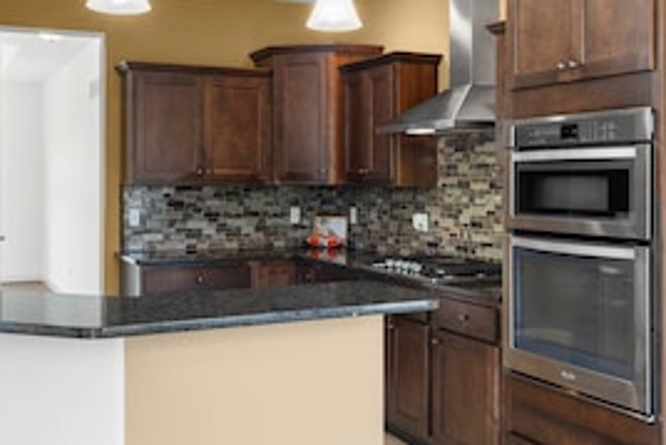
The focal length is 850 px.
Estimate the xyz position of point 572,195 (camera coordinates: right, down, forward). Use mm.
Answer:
(915, -107, 3327)

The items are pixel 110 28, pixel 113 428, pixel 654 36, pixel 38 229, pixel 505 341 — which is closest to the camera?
pixel 113 428

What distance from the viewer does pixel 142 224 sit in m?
5.76

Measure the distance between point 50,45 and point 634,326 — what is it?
622 cm

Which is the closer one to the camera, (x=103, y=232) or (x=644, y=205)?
(x=644, y=205)

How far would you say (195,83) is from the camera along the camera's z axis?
559cm

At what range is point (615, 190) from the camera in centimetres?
312

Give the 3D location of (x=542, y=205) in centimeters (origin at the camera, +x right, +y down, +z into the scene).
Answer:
(84, -7, 347)

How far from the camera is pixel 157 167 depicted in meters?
5.50

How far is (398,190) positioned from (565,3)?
7.95 feet

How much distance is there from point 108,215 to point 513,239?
10.2ft

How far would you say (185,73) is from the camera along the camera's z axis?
5.56 metres

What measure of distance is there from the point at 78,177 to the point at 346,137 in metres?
3.07

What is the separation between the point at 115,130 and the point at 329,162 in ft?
4.76

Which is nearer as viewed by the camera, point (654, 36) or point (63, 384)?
point (63, 384)

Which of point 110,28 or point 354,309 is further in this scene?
point 110,28

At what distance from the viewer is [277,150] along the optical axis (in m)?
5.77

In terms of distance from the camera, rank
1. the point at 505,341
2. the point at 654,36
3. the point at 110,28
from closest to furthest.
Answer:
the point at 654,36 → the point at 505,341 → the point at 110,28

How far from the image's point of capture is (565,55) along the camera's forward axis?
10.9 feet

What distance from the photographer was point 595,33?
3.19m

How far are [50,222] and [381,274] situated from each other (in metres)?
6.04

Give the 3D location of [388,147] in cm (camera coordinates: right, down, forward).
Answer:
(33, -46, 523)

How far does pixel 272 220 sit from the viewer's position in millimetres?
6147
